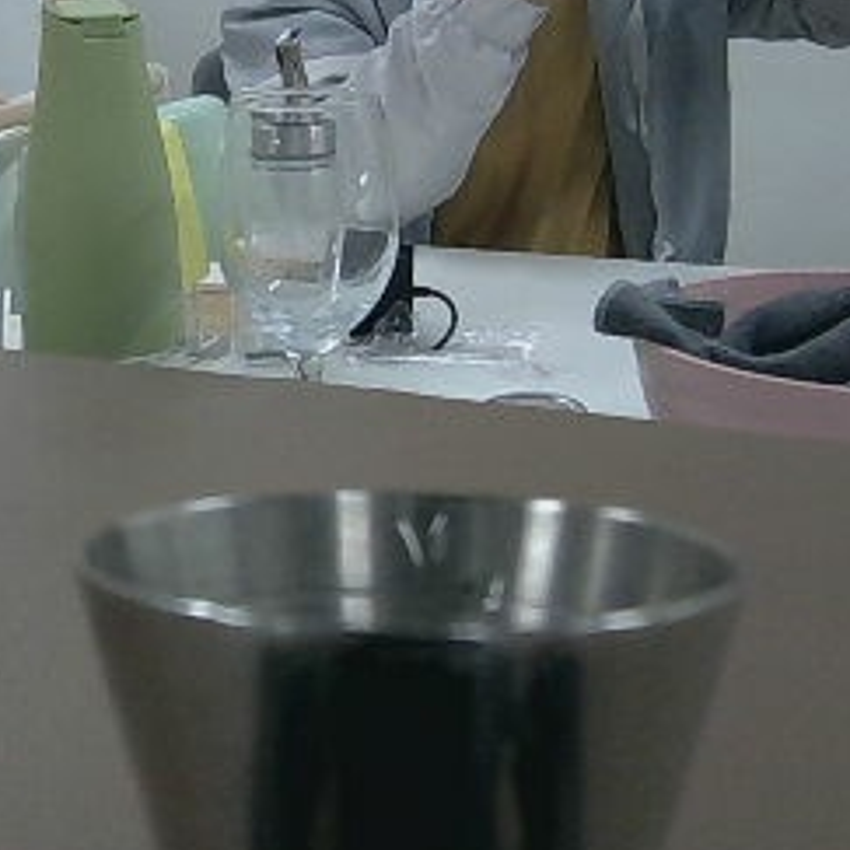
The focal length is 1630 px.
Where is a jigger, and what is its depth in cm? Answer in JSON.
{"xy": [411, 711], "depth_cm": 11.8}
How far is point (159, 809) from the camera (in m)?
0.132
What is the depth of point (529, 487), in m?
0.480
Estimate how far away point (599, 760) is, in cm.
12.3
